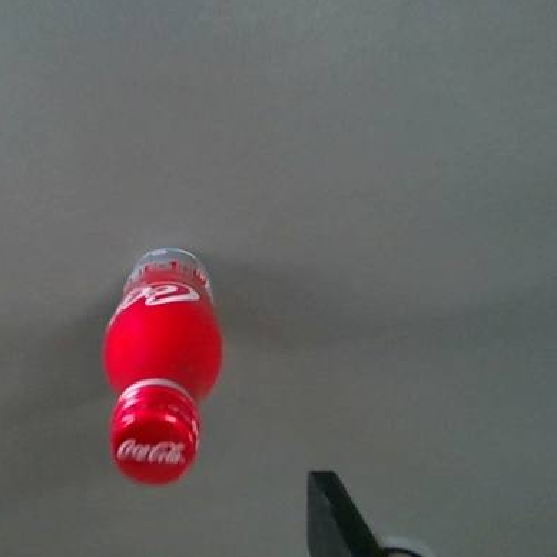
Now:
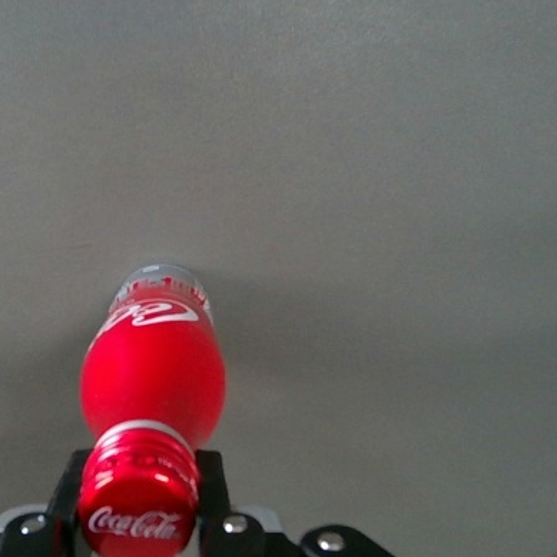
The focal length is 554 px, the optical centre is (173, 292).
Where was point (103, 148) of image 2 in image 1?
[118, 145]
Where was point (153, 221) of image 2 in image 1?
[163, 209]
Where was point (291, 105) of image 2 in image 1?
[284, 104]
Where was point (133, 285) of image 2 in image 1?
[144, 268]
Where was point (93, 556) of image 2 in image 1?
[115, 502]
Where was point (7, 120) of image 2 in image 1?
[33, 122]
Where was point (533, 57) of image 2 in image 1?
[499, 57]
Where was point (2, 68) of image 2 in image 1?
[28, 76]
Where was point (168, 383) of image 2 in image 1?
[181, 347]
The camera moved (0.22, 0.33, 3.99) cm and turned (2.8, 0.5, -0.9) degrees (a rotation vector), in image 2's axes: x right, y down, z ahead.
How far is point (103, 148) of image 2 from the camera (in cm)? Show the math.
In image 1: (118, 145)
Lens distortion: small
With the camera's turn undone = (118, 145) rotated by (-2.8, -0.5, 0.9) degrees = (116, 173)
Shift in y = 173 − 148 = 25 px
Pixels from centre = 173 − 292 = -119 px
Depth = (focal length × move down − pixels from centre × move ahead) / shift = (554 × 0.33 − (-119) × 3.99) / 25 = (182.82 − (-474.81)) / 25 = 657.63 / 25 = 26.3 cm
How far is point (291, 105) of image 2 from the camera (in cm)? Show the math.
In image 1: (284, 104)
Lens distortion: small
With the camera's turn undone = (284, 104) rotated by (-2.8, -0.5, 0.9) degrees = (280, 136)
Shift in y = 136 − 105 = 31 px
Pixels from centre = 136 − 292 = -156 px
Depth = (focal length × move down − pixels from centre × move ahead) / shift = (554 × 0.33 − (-156) × 3.99) / 31 = (182.82 − (-622.44)) / 31 = 805.26 / 31 = 26.0 cm
